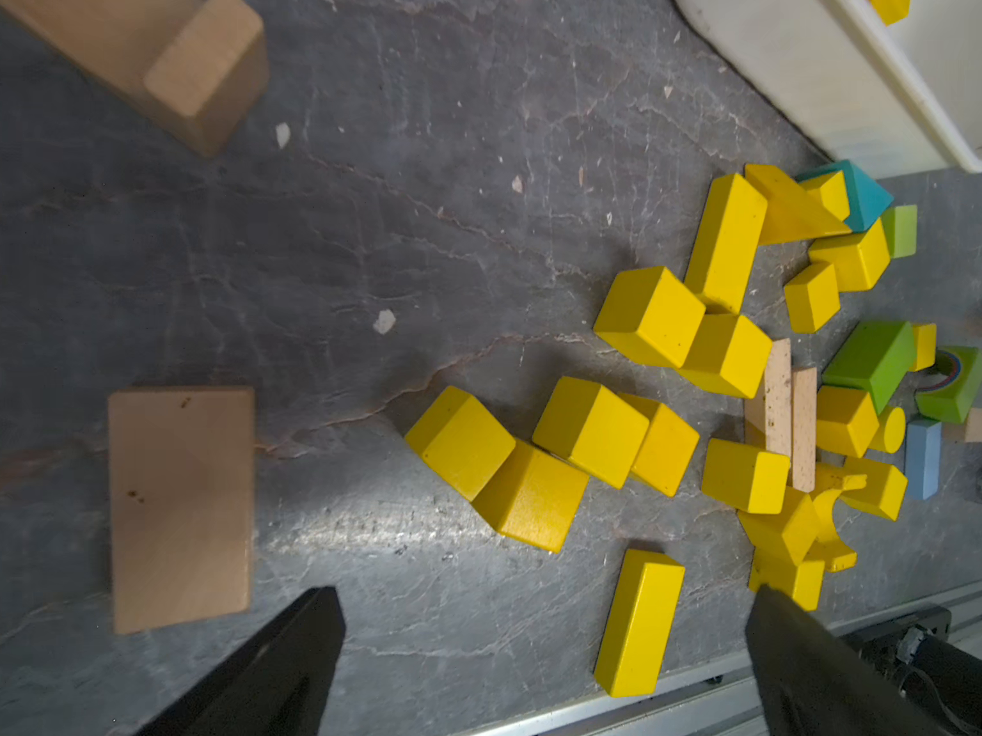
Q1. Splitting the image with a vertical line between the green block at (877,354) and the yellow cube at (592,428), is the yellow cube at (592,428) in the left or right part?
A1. Left.

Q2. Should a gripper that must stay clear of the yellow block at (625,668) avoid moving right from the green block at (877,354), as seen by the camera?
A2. No.

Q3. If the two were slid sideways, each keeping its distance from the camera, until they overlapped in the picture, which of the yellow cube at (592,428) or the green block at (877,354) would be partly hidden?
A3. The green block.

